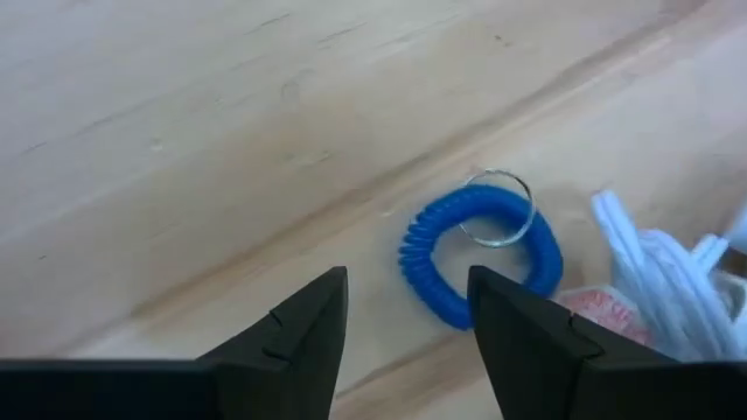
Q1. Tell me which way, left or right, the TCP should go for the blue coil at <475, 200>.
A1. right

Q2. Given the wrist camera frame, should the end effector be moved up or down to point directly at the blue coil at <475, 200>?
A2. up

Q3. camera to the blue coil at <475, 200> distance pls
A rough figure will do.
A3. about 5 inches

